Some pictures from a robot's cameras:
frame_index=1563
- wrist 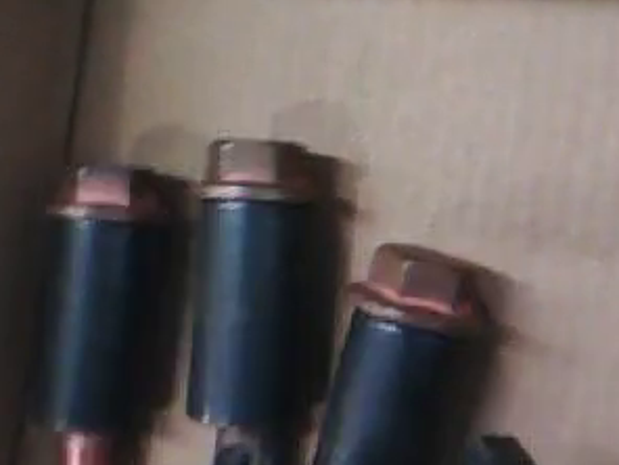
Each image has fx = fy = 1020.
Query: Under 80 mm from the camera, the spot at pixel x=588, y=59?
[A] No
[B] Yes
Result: A
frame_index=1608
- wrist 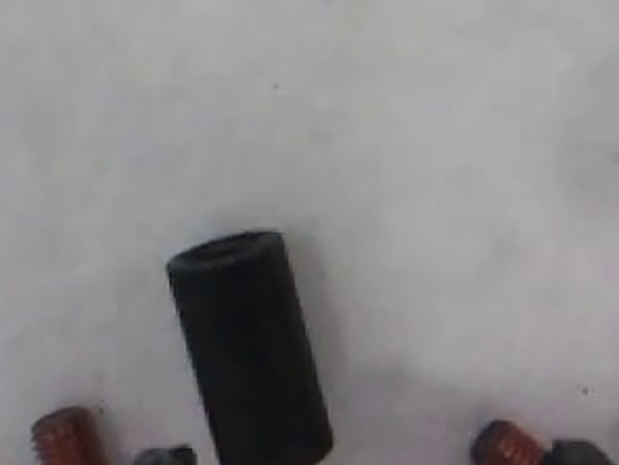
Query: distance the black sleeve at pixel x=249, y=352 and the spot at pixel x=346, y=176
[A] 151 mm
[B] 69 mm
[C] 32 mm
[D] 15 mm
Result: C
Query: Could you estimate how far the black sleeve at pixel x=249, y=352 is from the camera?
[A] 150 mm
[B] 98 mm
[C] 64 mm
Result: A
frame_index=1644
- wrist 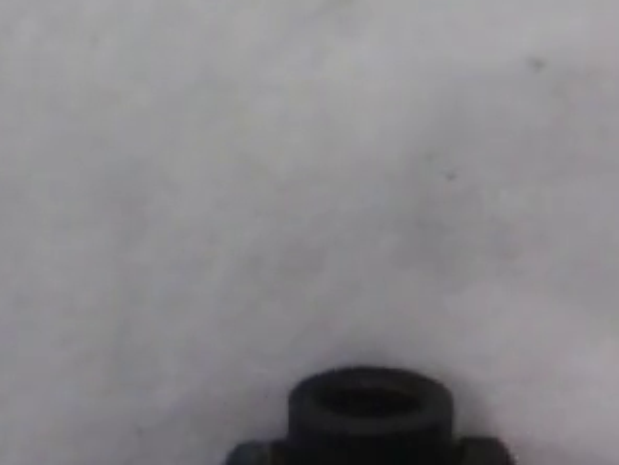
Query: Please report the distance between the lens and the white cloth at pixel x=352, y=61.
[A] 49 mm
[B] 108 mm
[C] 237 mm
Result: B
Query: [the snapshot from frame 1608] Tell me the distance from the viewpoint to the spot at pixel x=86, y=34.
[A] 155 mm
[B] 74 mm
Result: A
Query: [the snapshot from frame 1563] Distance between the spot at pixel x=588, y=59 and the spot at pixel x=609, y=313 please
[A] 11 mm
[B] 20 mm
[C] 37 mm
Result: C
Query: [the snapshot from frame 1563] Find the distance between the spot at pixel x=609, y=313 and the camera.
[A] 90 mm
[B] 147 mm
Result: B
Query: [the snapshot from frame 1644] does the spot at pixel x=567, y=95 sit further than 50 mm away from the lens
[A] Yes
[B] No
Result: A
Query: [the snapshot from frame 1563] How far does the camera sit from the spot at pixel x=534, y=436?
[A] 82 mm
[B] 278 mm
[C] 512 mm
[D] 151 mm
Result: D
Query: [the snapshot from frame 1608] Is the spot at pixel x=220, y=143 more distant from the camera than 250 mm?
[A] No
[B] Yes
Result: A
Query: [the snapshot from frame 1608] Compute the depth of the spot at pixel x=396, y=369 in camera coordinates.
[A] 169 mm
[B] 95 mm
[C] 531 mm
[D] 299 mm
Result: A
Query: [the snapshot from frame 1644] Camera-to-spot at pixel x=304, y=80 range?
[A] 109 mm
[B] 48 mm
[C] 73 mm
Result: A
